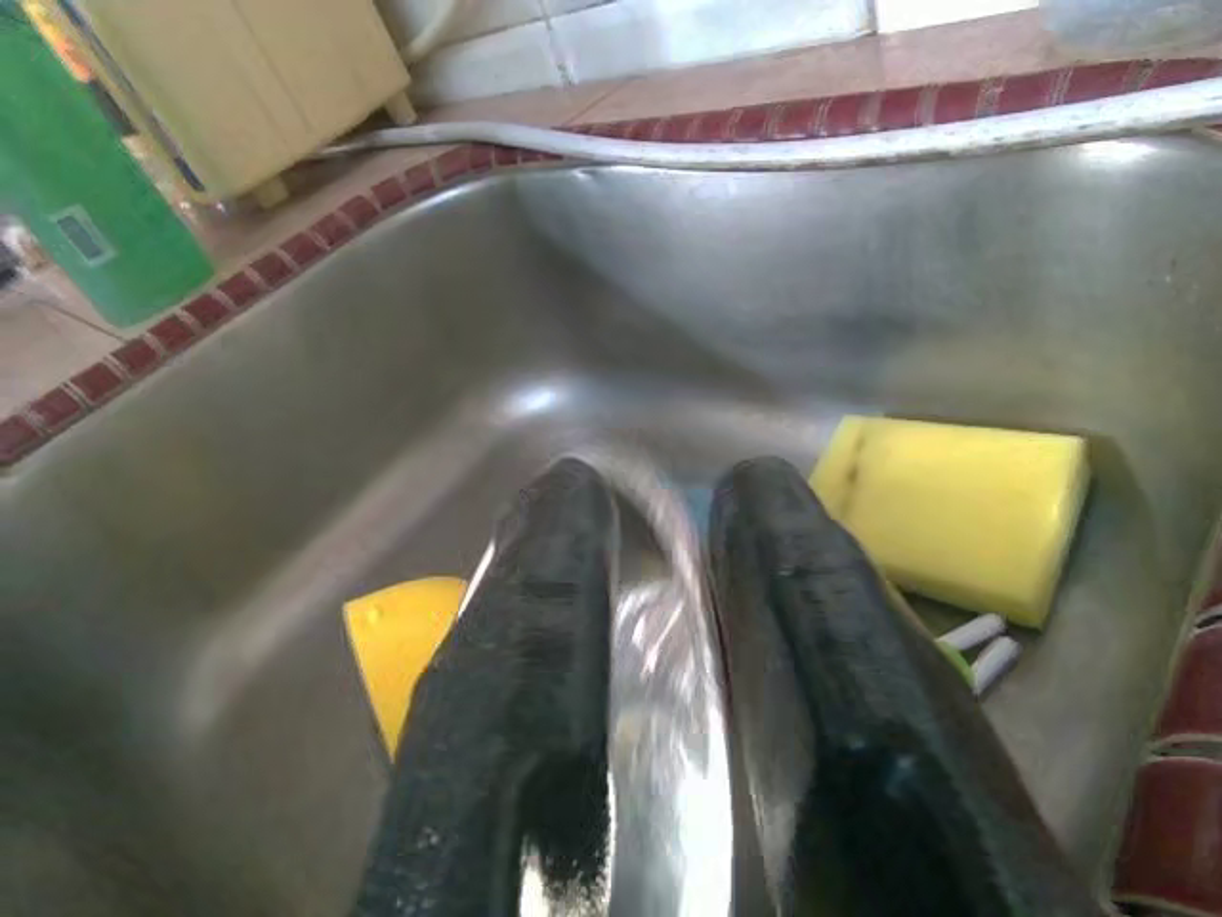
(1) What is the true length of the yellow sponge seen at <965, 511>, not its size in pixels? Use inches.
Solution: 3.6
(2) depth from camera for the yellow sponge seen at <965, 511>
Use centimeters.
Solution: 26.9
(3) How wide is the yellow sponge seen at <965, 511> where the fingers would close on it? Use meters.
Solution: 0.063
